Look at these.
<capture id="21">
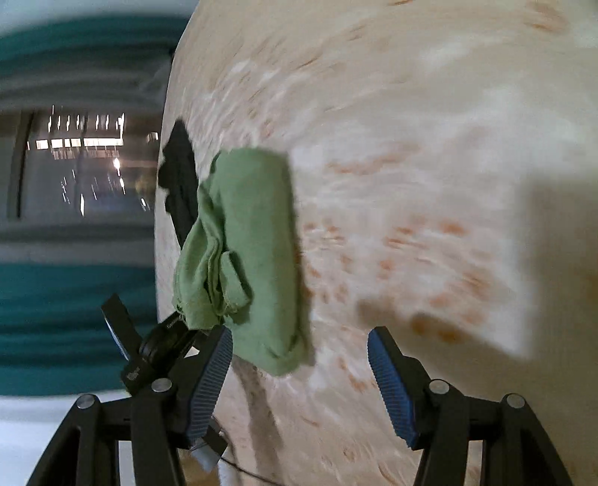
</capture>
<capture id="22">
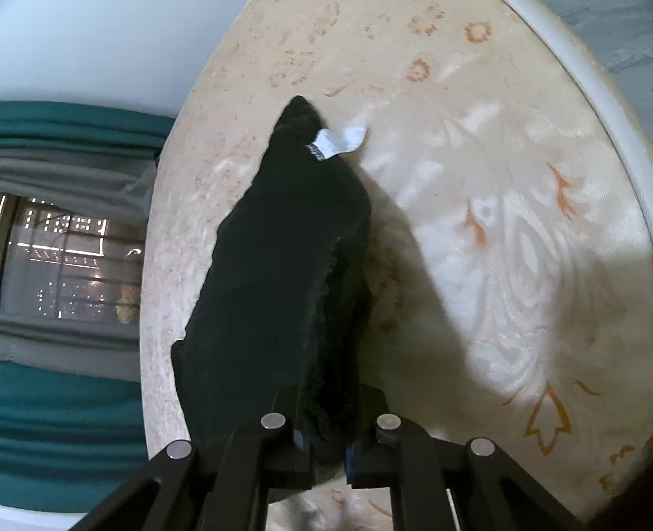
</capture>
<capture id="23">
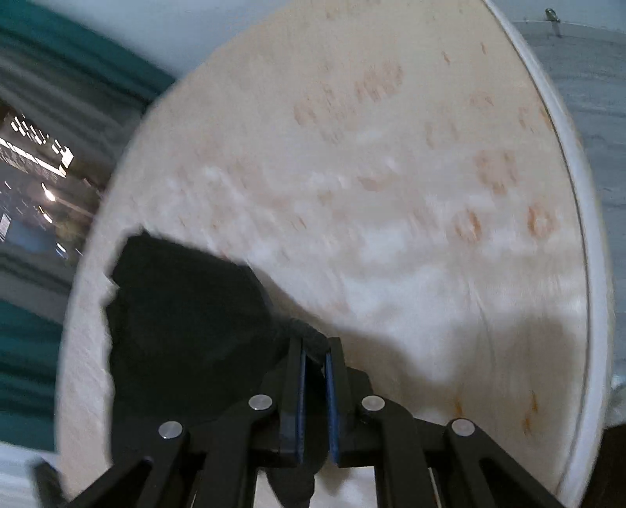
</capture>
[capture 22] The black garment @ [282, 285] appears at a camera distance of 205 mm.
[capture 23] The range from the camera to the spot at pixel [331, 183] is 267 mm.
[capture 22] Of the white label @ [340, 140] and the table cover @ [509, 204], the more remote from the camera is the white label.
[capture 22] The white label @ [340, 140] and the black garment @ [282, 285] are 116 mm apart.
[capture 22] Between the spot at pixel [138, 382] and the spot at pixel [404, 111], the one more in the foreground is the spot at pixel [404, 111].
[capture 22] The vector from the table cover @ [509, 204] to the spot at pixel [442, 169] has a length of 44 mm.
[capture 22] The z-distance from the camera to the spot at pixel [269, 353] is 207 mm.
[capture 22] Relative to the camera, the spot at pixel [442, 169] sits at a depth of 146 mm.
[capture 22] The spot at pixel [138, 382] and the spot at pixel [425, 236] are 1347 mm apart.
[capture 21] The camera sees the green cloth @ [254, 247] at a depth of 227 mm.
